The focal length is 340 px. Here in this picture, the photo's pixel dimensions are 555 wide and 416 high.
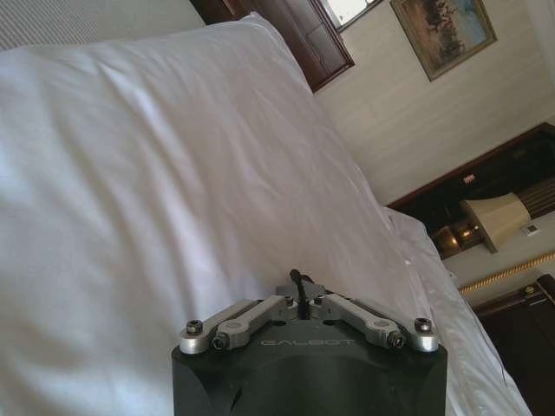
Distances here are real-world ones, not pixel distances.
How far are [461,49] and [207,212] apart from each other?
11.372ft

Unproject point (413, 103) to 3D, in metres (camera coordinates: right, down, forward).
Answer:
(1.277, -1.044, 3.241)

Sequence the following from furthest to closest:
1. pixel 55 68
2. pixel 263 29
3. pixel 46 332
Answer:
pixel 263 29 → pixel 55 68 → pixel 46 332

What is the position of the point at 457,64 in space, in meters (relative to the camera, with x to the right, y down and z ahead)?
(1.596, -1.331, 3.037)

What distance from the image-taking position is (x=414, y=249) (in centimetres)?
147.9

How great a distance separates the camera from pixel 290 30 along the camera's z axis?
2.601m

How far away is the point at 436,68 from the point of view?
307.1cm

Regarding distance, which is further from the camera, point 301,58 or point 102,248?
point 301,58

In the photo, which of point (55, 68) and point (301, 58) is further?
point (301, 58)

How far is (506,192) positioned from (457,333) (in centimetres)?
278.3

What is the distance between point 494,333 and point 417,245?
1008 mm

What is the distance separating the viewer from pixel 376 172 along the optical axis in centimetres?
361.2

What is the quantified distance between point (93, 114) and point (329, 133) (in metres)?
0.999

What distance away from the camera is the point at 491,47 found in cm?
295.5

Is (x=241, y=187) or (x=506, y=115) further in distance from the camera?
(x=506, y=115)

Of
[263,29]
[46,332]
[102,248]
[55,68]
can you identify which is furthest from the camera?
[263,29]

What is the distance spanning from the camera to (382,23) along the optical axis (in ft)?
9.623

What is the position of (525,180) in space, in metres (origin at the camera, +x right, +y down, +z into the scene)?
(2.322, -0.309, 3.207)

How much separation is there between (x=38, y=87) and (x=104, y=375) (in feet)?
0.617

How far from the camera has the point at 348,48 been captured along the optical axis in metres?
3.044

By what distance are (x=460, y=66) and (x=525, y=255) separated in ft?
5.817

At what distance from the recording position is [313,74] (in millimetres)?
2753

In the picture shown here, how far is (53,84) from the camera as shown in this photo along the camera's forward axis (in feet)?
0.767
